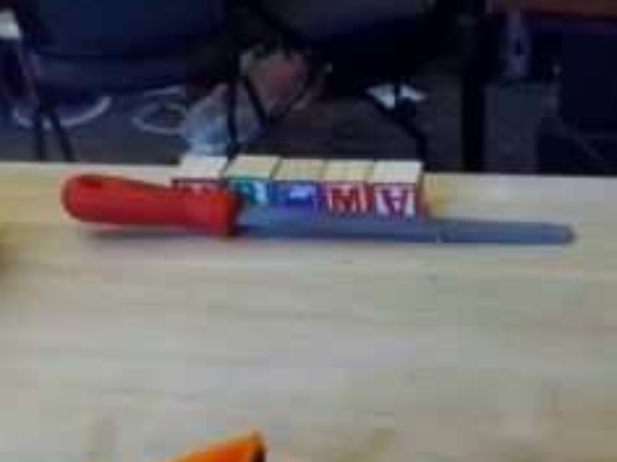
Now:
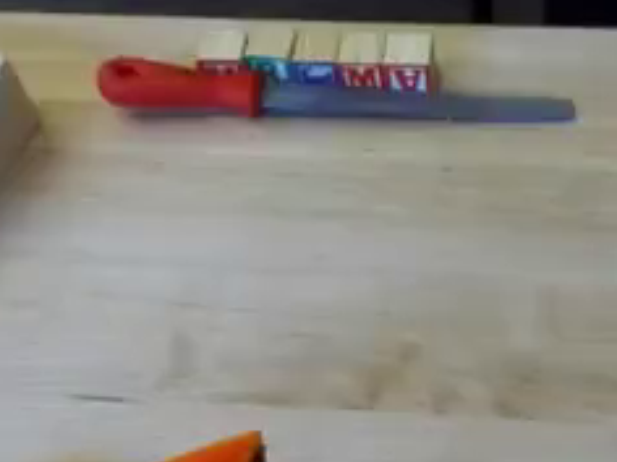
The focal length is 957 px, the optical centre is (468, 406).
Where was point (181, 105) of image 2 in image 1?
[149, 223]
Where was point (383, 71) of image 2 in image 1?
[368, 191]
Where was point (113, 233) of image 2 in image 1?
[50, 328]
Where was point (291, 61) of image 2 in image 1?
[272, 180]
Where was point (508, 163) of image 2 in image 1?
[501, 274]
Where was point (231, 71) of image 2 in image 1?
[207, 190]
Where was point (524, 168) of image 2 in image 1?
[518, 278]
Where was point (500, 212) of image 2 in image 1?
[492, 314]
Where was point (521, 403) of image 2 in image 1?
out of view
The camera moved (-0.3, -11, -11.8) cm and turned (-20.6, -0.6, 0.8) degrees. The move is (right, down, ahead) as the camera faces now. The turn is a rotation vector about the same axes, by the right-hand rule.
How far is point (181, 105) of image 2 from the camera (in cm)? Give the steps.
Same point in image 1: (149, 223)
Lens distortion: small
With the camera's turn undone = (149, 223) rotated by (20.6, 0.6, -0.8) degrees = (108, -172)
Disparity in y = -172 − 105 = -277 px
Pixels from centre = -172 − 406 = -578 px
Depth = (focal length × move down − pixels from centre × move ahead) / disparity = (957 × (-11) − (-578) × (-11.8)) / (-277) = (-10527 − 6820.4) / (-277) = -17347.4 / (-277) = 62.6 cm
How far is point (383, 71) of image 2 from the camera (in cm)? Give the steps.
Same point in image 1: (368, 191)
Lens distortion: small
With the camera's turn undone = (368, 191) rotated by (20.6, 0.6, -0.8) degrees = (356, -219)
Disparity in y = -219 − 71 = -290 px
Pixels from centre = -219 − 406 = -625 px
Depth = (focal length × move down − pixels from centre × move ahead) / disparity = (957 × (-11) − (-625) × (-11.8)) / (-290) = (-10527 − 7375) / (-290) = -17902 / (-290) = 61.7 cm
